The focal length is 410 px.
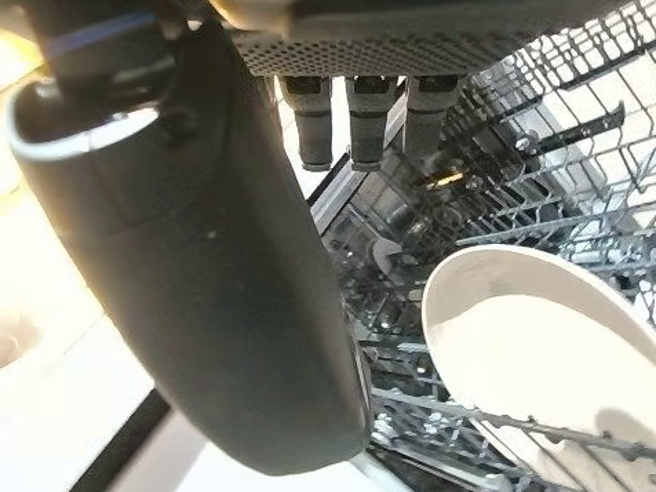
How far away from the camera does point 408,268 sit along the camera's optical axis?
529 mm

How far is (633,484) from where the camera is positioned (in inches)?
11.01

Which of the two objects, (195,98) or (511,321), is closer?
(195,98)

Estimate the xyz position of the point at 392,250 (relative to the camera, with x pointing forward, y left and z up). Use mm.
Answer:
(521, -79, -4)

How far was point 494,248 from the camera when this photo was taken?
29.4cm

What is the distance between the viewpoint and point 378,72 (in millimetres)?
88

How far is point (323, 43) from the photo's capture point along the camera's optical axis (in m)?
0.069

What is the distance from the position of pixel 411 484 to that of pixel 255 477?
179 mm

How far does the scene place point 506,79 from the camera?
0.547m

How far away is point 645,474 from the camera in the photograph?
26.9 cm

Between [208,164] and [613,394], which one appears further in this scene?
[613,394]

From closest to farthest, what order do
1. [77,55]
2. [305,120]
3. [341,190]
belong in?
[77,55] → [305,120] → [341,190]

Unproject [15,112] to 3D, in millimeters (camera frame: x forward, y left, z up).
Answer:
(49, 38, 16)

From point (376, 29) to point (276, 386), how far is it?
61 millimetres

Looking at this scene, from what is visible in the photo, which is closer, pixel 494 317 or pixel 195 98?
pixel 195 98

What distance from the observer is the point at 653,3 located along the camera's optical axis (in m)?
0.436

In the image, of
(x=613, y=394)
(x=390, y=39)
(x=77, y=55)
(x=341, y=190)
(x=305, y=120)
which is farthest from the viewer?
(x=341, y=190)

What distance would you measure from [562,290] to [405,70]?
0.825 feet

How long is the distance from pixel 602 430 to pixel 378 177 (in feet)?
1.112

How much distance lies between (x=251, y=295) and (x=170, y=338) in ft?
0.047

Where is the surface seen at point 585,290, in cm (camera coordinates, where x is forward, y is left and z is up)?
(26.6, -16.3, -2.8)

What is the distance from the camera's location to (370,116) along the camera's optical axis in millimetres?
159
